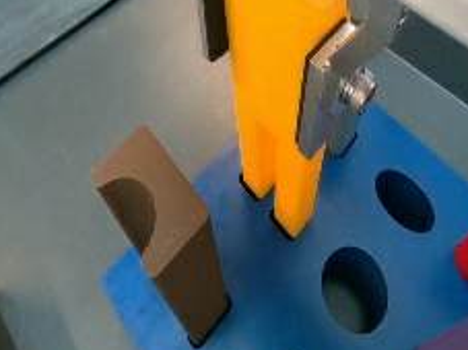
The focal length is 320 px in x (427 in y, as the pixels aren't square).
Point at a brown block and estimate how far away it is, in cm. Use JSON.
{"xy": [170, 256], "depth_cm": 11.7}
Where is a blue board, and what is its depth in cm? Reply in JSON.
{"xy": [236, 342], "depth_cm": 19.7}
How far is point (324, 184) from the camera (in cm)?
24.2
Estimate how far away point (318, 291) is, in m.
0.209
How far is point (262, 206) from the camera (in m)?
0.235
